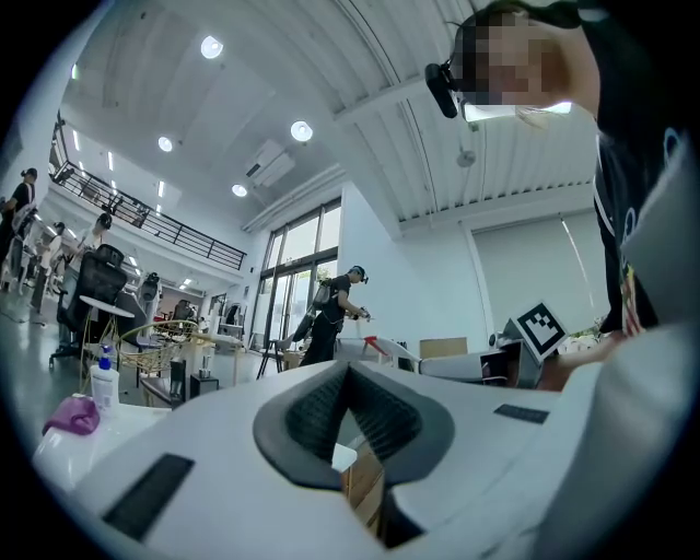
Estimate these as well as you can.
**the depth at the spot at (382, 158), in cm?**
163cm

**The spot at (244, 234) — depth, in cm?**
609cm

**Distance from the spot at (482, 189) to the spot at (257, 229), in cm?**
708cm

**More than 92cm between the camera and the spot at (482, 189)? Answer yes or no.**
yes

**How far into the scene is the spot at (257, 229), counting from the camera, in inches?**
240in

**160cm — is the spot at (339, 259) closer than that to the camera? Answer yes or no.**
no

